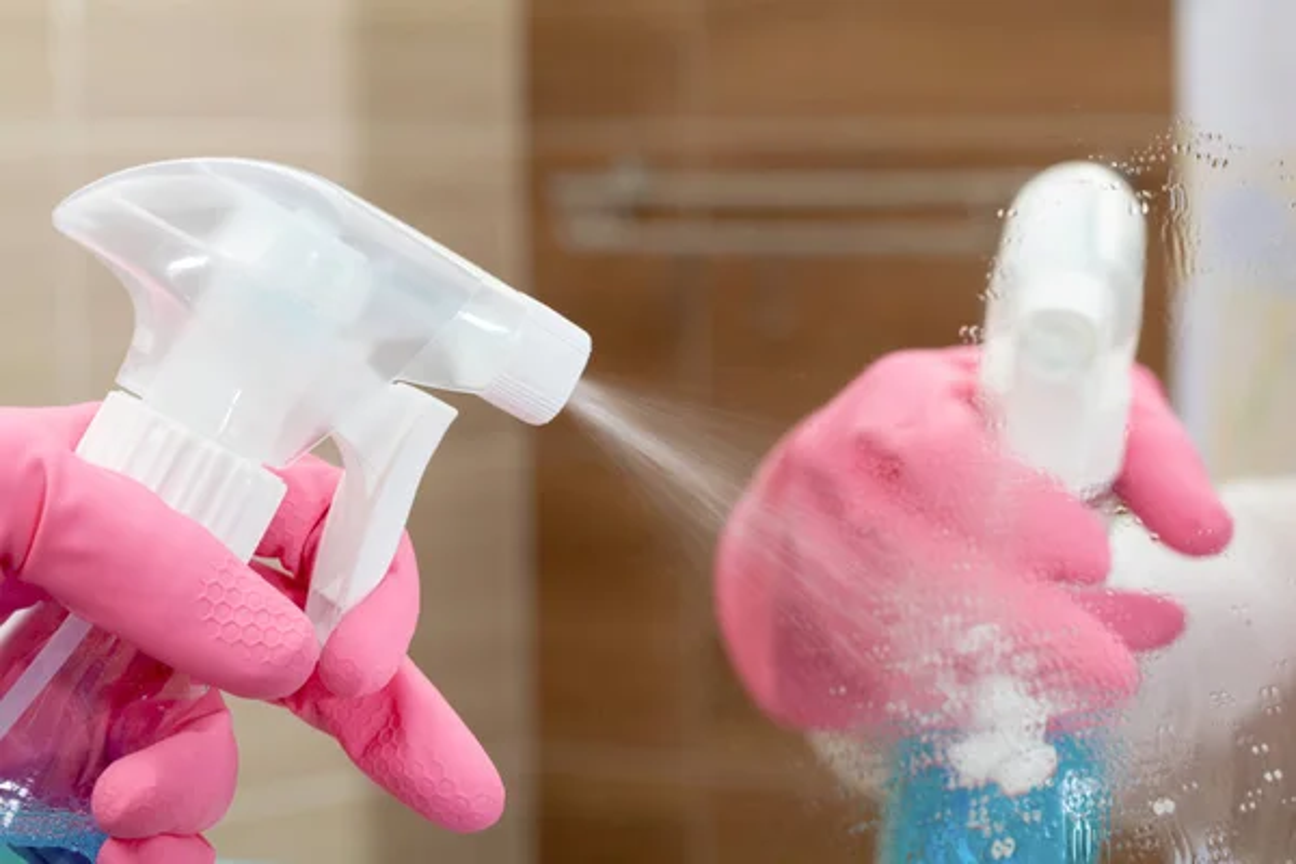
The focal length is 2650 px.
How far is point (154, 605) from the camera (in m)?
0.47
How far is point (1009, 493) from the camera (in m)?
0.54
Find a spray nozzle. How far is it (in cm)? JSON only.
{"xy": [314, 335], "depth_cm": 48.8}
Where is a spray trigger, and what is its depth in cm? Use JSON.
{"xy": [372, 497], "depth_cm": 50.1}
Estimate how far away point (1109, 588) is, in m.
0.54
